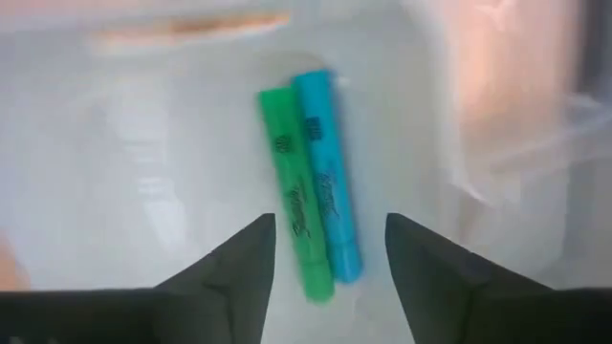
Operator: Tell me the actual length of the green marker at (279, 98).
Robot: 5 in
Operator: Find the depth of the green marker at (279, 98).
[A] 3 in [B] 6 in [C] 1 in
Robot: B
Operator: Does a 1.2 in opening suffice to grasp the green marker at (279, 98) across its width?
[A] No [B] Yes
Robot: B
